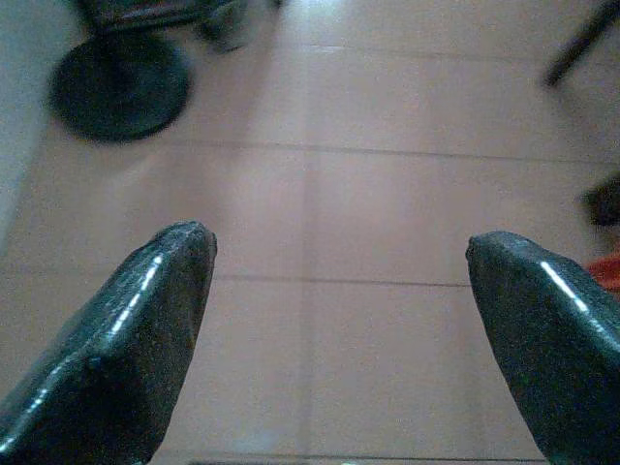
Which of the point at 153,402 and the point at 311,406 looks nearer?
the point at 153,402

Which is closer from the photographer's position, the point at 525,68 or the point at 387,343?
the point at 387,343

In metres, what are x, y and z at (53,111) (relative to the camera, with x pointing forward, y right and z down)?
(0.851, -0.554, -0.248)

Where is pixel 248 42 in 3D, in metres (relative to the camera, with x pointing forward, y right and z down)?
(0.944, -0.148, -0.442)

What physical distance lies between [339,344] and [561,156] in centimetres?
61.9

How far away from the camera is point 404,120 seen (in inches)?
34.02

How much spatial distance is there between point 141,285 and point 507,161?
89.6cm

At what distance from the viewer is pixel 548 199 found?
80.5 cm

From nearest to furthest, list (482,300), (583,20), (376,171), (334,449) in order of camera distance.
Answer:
(482,300) → (334,449) → (376,171) → (583,20)

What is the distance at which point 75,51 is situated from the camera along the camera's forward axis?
34.20 inches

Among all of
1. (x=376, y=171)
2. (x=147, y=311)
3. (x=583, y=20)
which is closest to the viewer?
(x=147, y=311)

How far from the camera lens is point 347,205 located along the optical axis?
79.4 centimetres

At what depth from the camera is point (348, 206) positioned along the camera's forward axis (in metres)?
0.793

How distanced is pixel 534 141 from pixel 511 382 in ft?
2.998

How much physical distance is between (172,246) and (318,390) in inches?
25.39

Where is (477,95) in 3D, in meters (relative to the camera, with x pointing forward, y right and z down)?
(0.891, 0.377, -0.297)

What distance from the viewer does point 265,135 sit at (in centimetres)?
84.8

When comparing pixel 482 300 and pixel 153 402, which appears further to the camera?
pixel 482 300

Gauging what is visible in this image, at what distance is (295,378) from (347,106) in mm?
575

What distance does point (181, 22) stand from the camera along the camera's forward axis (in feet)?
3.112

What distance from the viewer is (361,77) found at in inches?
35.69

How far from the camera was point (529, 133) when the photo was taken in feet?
2.813
